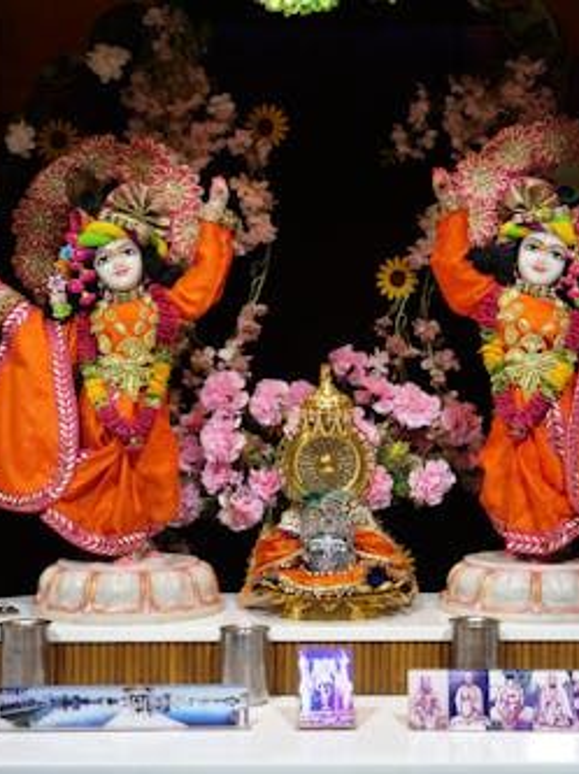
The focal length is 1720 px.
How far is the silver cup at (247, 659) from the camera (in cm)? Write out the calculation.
Edge pixels: (252, 623), (252, 705)
Physical size ≈ 22.6 cm
Size in the image = 705 − 623 = 82 px
Distance = focal length × physical size ÷ size in the image = 1720 × 22.6 ÷ 82 = 474.0 cm
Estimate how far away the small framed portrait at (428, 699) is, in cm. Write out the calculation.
Edge pixels: (428, 669), (428, 730)
Physical size ≈ 16.1 cm
Size in the image = 730 − 669 = 61 px
Distance = focal length × physical size ÷ size in the image = 1720 × 16.1 ÷ 61 = 454.0 cm
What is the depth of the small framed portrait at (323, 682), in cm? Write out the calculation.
Edge pixels: (326, 646), (326, 729)
Physical size ≈ 22.0 cm
Size in the image = 729 − 646 = 83 px
Distance = focal length × physical size ÷ size in the image = 1720 × 22.0 ÷ 83 = 455.9 cm
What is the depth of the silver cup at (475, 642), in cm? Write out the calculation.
Edge pixels: (475, 616), (475, 670)
Physical size ≈ 15.1 cm
Size in the image = 670 − 616 = 54 px
Distance = focal length × physical size ÷ size in the image = 1720 × 15.1 ÷ 54 = 481.0 cm
